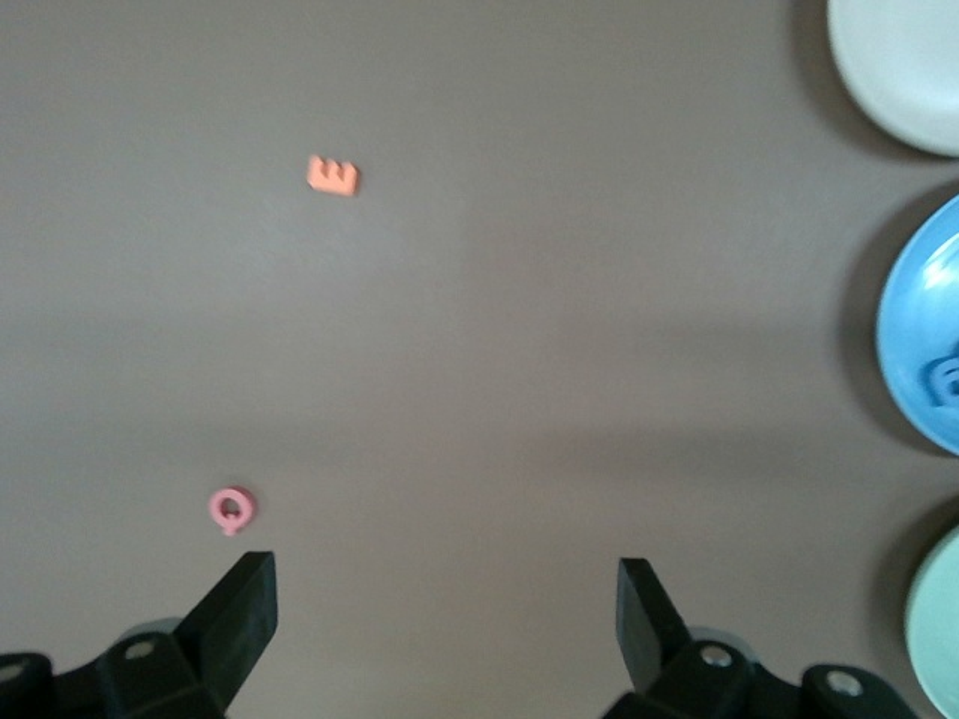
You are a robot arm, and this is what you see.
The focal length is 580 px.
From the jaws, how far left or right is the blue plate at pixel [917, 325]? right by 31.1 centimetres
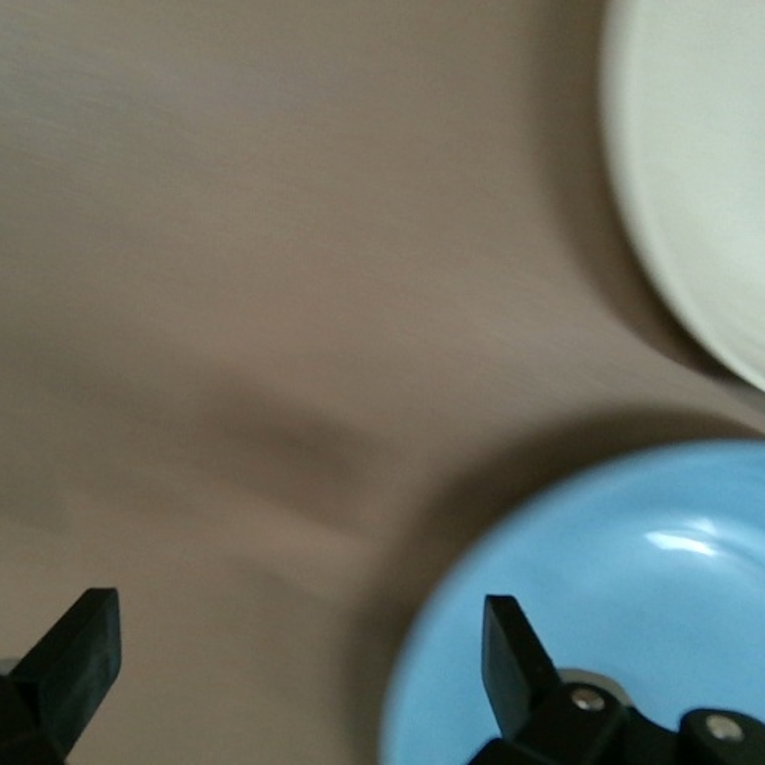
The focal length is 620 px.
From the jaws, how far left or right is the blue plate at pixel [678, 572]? right by 12.7 centimetres
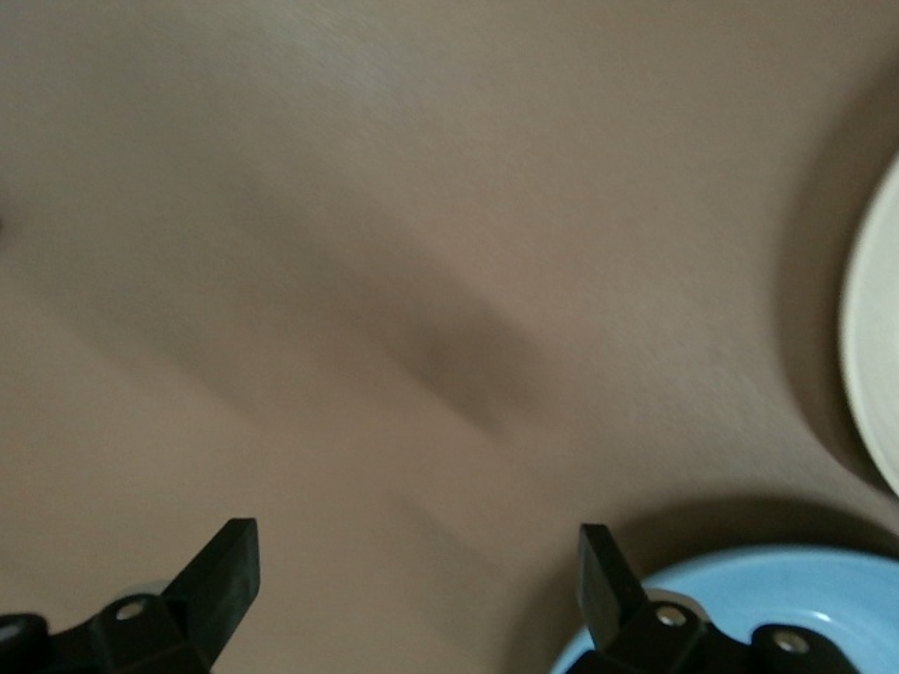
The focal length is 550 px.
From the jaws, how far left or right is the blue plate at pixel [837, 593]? right by 16.0 centimetres
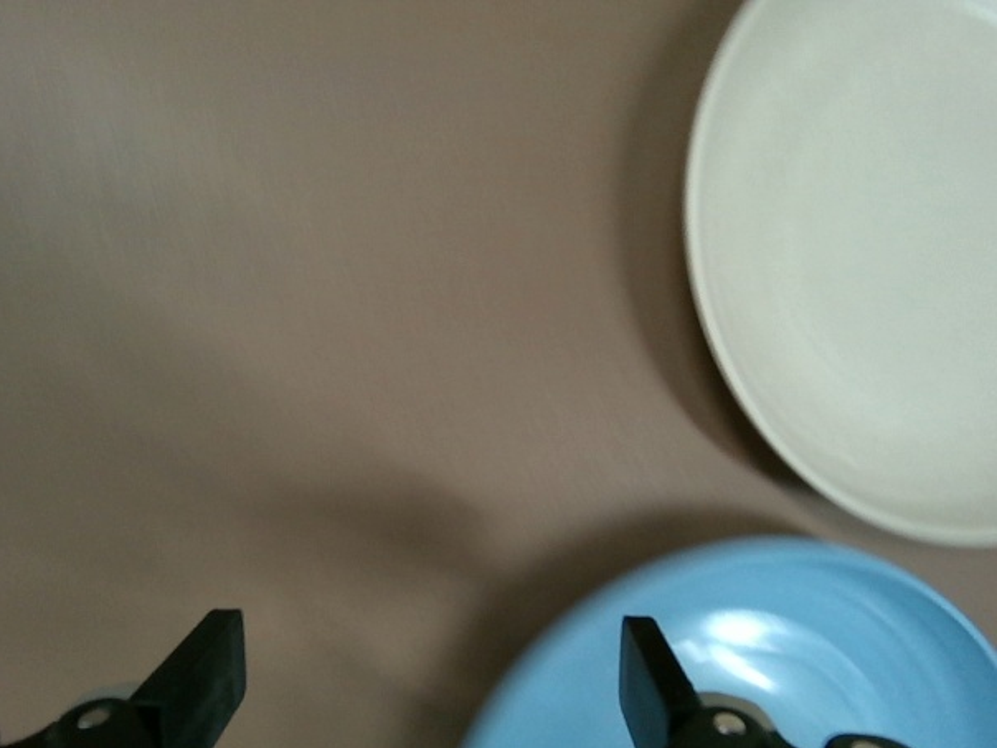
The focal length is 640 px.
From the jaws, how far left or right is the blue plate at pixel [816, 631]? right by 12.6 centimetres
